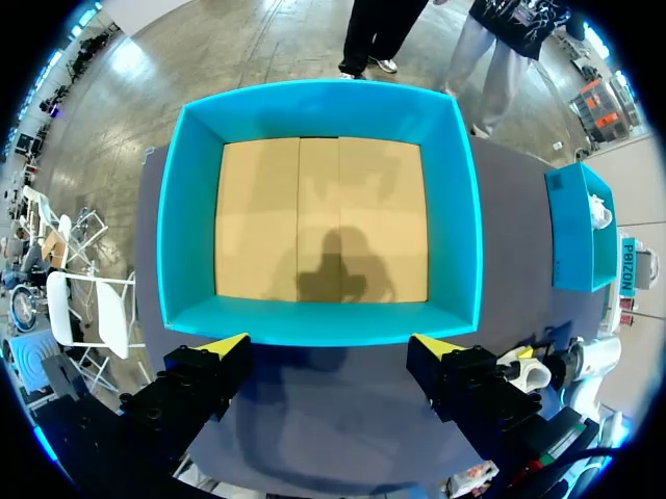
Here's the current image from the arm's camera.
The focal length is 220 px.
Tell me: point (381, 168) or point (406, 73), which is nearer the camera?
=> point (381, 168)
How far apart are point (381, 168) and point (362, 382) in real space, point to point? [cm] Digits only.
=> 37.0
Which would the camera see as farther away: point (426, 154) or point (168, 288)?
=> point (426, 154)
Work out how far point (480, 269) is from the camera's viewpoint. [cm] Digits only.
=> 20.4
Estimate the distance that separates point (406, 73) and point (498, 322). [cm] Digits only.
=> 167.6
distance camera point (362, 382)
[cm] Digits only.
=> 34.4
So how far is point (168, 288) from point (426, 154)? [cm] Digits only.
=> 42.6
